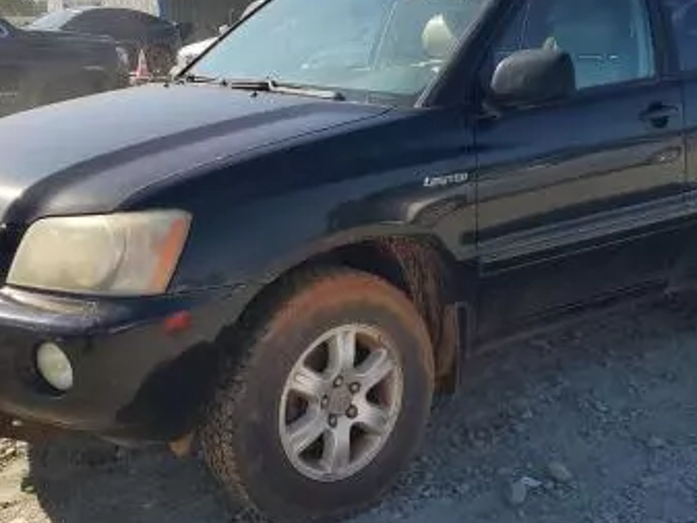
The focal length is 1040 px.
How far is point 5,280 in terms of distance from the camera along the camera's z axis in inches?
118

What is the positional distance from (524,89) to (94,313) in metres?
1.57

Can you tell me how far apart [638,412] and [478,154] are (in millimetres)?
1394

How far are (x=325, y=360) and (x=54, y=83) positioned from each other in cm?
681

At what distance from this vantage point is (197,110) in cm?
365

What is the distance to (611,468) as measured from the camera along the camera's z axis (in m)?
3.75

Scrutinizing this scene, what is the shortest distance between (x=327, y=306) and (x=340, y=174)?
404 mm

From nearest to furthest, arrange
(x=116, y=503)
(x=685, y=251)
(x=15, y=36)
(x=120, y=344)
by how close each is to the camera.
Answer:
1. (x=120, y=344)
2. (x=116, y=503)
3. (x=685, y=251)
4. (x=15, y=36)

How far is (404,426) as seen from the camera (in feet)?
11.2

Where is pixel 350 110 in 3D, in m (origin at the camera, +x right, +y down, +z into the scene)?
(0.01, -0.51, 3.46)

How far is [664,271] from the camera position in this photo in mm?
4275

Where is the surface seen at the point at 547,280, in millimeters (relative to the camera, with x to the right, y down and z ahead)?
(724, 67, 3790)

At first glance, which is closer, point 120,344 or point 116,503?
point 120,344

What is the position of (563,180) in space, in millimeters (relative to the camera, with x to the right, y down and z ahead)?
(780, -293, 3755)

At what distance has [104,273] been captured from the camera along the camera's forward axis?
9.47ft

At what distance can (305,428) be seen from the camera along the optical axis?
10.5ft

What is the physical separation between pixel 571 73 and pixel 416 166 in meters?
0.67

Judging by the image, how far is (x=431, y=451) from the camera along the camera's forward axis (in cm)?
385

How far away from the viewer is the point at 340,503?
3.32 meters

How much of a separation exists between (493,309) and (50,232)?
5.09 feet

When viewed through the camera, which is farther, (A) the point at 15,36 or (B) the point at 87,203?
(A) the point at 15,36

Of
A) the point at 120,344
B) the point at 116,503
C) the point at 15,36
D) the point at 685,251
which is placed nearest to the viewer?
the point at 120,344
